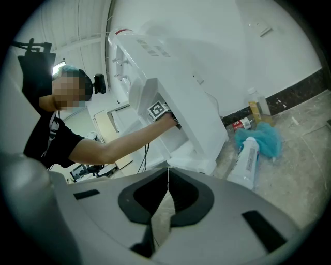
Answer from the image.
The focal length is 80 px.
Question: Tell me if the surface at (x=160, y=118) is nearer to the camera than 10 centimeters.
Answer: nope

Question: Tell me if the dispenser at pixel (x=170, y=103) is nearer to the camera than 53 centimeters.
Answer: yep

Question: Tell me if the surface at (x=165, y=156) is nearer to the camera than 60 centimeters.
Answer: yep

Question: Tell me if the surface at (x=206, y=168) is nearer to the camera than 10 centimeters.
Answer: nope

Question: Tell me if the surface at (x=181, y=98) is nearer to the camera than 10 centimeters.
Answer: nope

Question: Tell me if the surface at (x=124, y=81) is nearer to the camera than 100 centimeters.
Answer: yep

